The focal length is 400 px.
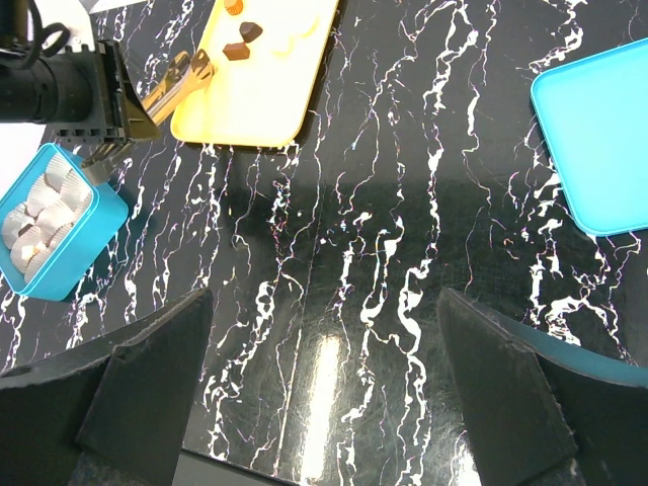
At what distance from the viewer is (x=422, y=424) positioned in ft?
1.225

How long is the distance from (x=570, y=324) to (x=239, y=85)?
514 mm

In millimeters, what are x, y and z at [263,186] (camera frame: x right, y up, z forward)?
(-83, 79, 515)

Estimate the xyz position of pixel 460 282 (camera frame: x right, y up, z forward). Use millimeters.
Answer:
(132, -36, 396)

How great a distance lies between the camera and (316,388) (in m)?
0.419

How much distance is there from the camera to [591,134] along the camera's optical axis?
0.388m

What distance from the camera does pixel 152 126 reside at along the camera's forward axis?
0.466 m

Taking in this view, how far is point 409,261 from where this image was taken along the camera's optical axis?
0.420 meters

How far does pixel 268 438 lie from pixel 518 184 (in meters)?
0.373

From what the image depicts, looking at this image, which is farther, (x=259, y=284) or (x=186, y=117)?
(x=186, y=117)

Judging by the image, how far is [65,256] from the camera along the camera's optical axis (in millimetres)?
549

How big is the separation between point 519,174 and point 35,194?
2.309 feet

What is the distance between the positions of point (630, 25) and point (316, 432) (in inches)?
20.87

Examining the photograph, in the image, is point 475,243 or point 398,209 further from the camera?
point 398,209

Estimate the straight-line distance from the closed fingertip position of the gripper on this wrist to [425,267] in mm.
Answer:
282

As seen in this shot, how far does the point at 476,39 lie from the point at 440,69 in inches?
2.06

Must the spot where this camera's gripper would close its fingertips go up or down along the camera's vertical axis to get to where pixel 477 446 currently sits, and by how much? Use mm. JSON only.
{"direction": "down", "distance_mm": 37}

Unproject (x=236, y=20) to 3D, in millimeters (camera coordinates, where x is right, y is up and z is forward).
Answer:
(-144, 356, 617)

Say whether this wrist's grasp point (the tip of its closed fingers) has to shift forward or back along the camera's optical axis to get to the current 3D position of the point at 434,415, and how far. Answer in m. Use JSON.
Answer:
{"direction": "forward", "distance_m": 0.223}

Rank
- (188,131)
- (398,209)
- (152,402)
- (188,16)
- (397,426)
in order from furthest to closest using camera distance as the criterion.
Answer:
(188,16)
(188,131)
(398,209)
(397,426)
(152,402)

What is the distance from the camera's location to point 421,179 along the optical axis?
0.440 metres

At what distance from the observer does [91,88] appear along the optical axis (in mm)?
378

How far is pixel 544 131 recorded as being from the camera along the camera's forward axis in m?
0.399

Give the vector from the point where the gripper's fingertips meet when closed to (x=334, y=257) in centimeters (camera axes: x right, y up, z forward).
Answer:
(0.9, 0.8, 30.3)

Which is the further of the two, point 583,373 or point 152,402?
point 152,402

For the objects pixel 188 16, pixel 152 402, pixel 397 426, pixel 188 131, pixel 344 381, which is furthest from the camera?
pixel 188 16

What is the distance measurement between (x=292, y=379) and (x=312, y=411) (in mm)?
40
